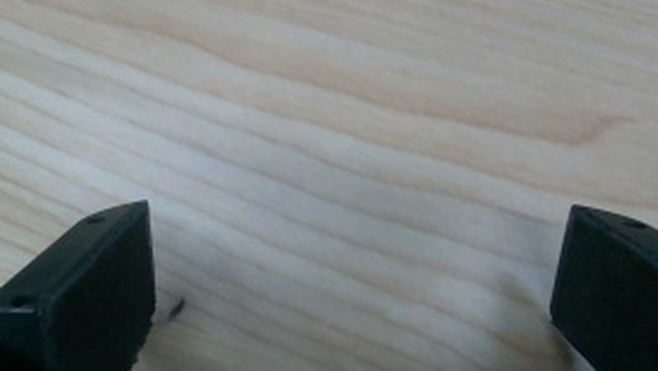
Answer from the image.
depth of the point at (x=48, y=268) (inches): 2.6
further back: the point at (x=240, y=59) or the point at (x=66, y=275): point at (x=240, y=59)
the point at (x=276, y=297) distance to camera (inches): 4.1
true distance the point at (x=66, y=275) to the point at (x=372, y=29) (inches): 4.3
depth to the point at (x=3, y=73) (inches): 5.2
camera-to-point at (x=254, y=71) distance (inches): 5.4
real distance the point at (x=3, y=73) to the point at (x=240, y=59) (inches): 2.5
